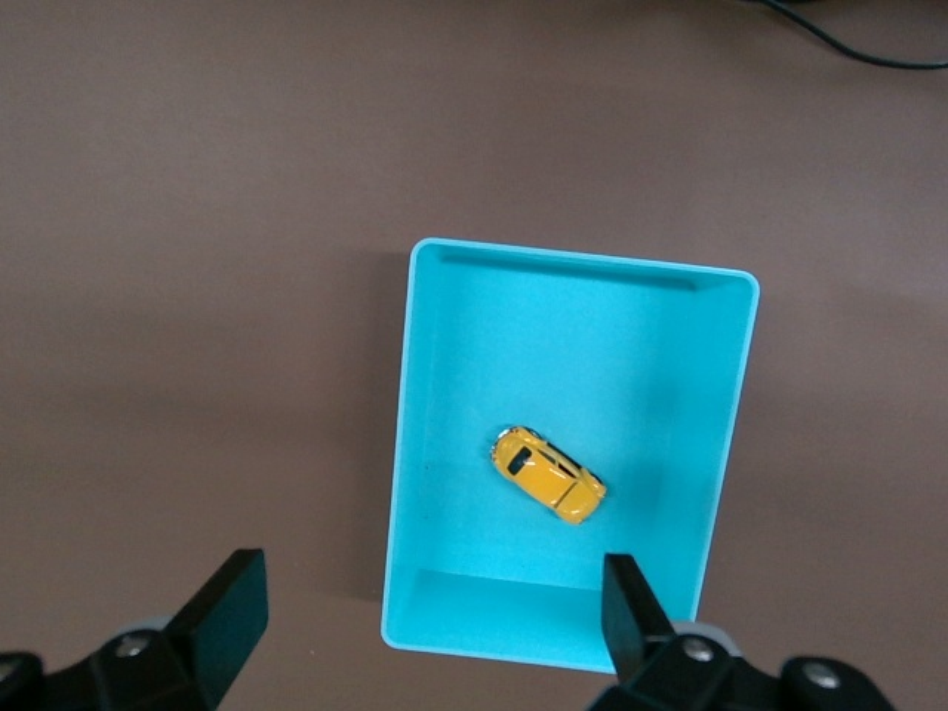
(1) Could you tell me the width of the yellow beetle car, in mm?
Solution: 46 millimeters
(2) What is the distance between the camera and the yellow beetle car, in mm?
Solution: 493 millimeters
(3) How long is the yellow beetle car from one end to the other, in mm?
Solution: 104 millimeters
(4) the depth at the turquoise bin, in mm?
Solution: 508 millimeters
